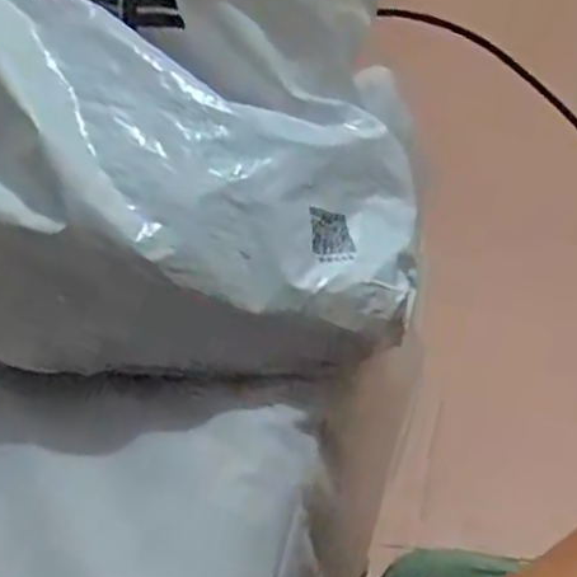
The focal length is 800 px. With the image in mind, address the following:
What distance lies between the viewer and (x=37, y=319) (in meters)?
0.439

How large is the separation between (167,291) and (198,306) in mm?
18

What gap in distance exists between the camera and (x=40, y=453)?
44.0 cm

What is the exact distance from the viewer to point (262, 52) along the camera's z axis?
487mm

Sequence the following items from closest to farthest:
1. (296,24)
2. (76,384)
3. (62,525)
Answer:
(62,525), (76,384), (296,24)

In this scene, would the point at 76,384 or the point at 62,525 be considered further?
the point at 76,384

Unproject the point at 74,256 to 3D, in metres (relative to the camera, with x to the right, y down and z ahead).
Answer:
(-0.102, -0.015, 0.413)

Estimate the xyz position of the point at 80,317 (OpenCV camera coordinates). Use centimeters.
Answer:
(-10.4, 1.5, 43.1)

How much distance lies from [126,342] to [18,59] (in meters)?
0.158

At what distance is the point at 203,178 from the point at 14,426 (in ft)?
0.552

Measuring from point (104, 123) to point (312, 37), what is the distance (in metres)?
0.155

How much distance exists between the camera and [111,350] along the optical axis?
44.2cm

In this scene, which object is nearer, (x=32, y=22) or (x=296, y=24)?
(x=32, y=22)

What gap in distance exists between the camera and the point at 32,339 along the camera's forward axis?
0.446m

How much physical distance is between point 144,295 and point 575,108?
43.1cm

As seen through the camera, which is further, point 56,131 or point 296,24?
point 296,24

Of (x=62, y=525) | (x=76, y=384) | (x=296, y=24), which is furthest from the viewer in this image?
(x=296, y=24)

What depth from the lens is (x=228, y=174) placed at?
1.420 ft

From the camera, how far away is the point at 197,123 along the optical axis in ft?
1.464

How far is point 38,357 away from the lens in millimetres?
454

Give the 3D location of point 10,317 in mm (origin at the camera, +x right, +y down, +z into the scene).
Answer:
(-142, 16, 448)

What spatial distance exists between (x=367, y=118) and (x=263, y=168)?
0.105 meters

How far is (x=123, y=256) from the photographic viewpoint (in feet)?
1.354
